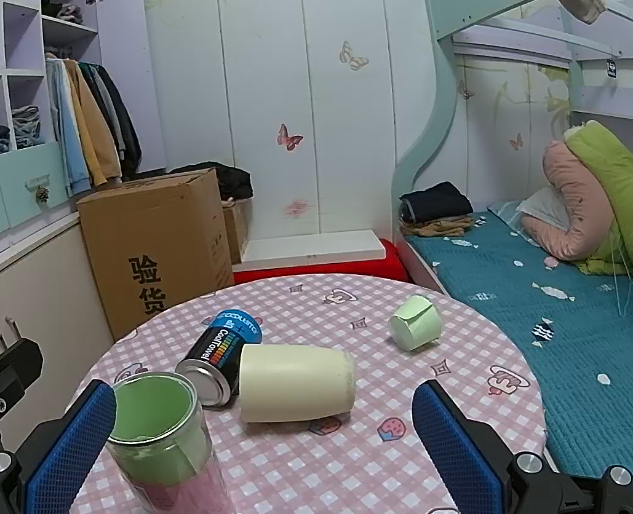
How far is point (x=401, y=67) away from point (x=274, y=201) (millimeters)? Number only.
935

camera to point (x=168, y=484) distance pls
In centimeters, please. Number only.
18.6

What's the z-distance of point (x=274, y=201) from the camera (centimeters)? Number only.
187.5

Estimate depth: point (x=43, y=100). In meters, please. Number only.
1.058

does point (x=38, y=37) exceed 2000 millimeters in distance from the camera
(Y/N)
N.

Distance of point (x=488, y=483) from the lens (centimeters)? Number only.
6.5

